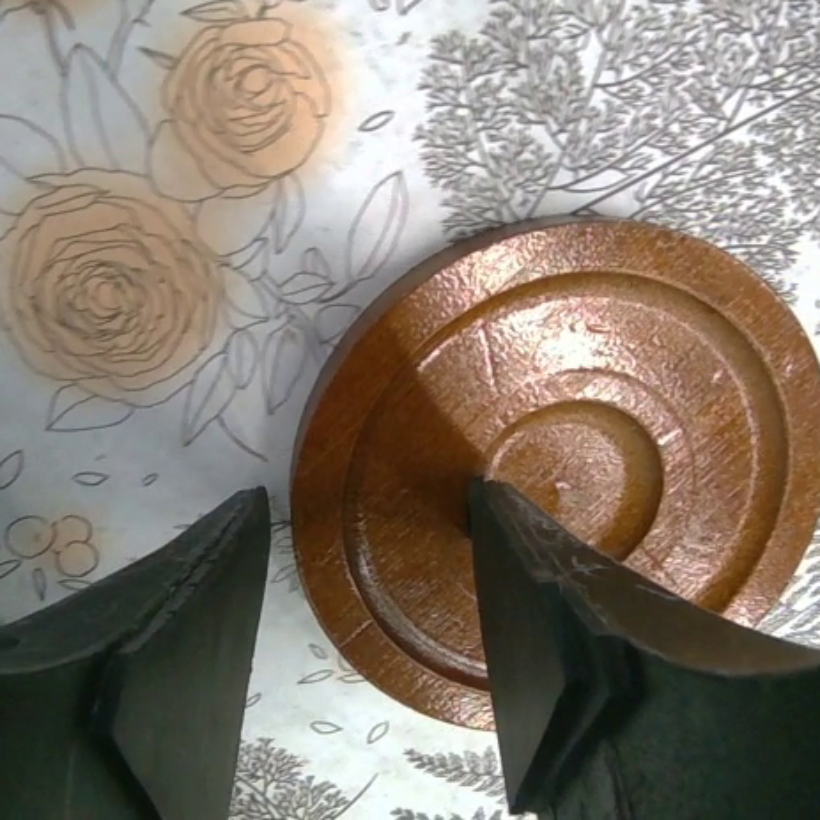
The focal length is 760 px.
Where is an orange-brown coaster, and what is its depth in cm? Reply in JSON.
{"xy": [581, 363], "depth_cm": 14.1}
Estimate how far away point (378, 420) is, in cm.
13.9
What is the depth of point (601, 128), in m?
0.137
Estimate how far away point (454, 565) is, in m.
0.151
